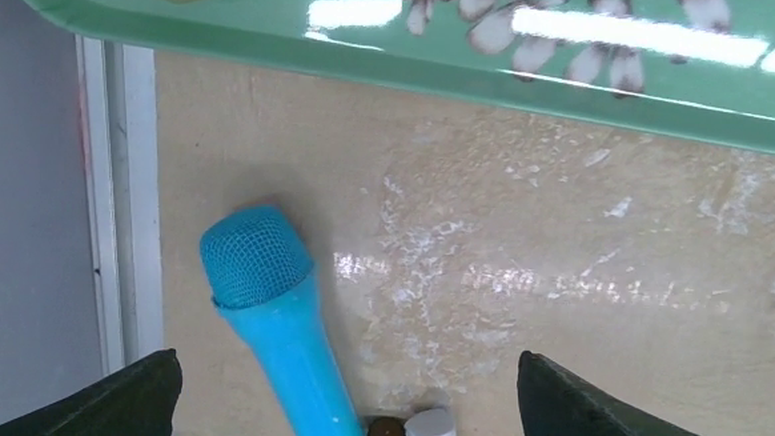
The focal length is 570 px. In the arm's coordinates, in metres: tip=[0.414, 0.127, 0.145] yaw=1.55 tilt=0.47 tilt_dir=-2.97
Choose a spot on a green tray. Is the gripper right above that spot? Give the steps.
Green tray: pixel (757, 42)
Going straight down, the gripper lands at: (386, 214)
Gap right in the image ≈ 0.148 m
Gap up in the image ≈ 0.079 m
Image right, in the arm's axes = (cos(yaw), sin(yaw)) = (cos(1.55), sin(1.55)) = (0.021, 1.000)
Image up, in the arm's axes = (-sin(yaw), cos(yaw)) = (-1.000, 0.021)
Move = gap right × image right + gap up × image up = 0.148 × (0.021, 1.000) + 0.079 × (-1.000, 0.021) = (-0.076, 0.150) m
Target = tip + move = (0.414, 0.127) + (-0.076, 0.150) = (0.338, 0.277) m
Length of the move = √((-0.076)² + 0.150²) = 0.168 m
Lined up (within 0.02 m)? 0.168 ≥ 0.02, so no
